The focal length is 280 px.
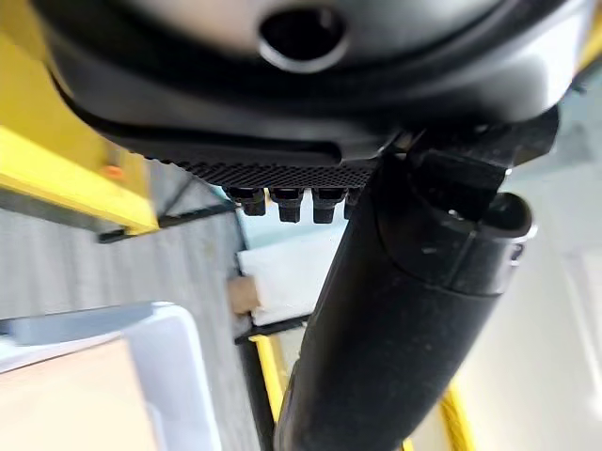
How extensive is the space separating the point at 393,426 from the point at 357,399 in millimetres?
13

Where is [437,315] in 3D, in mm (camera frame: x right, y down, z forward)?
(28, 18, 65)

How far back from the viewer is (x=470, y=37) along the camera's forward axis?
0.138ft

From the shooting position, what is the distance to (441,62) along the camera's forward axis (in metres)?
0.04

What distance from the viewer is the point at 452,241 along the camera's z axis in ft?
0.19

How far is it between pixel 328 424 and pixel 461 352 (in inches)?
1.75

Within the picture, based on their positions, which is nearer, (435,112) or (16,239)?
(435,112)

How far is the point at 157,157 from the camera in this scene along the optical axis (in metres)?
0.07

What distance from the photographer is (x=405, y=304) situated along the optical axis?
0.215 ft

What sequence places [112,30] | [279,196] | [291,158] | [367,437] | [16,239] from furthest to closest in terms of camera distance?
[16,239], [279,196], [367,437], [291,158], [112,30]

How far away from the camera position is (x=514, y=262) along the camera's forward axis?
0.202 feet

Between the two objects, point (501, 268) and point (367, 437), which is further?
point (367, 437)

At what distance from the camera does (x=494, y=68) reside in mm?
44

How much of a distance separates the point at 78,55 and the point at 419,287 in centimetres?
7.6

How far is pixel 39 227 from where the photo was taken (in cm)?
70.6

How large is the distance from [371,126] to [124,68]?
44 millimetres

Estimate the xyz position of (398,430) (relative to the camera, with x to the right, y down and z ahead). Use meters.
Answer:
(0.024, 0.056, 0.082)

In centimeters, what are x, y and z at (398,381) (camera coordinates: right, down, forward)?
(2.2, 3.8, 7.4)

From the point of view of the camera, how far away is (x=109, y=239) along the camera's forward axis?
2.966 ft

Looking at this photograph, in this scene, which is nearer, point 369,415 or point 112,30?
point 112,30

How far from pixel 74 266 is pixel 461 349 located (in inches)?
38.77

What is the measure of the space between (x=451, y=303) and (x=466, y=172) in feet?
0.09

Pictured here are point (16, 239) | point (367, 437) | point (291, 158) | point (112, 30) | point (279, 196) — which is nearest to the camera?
point (112, 30)
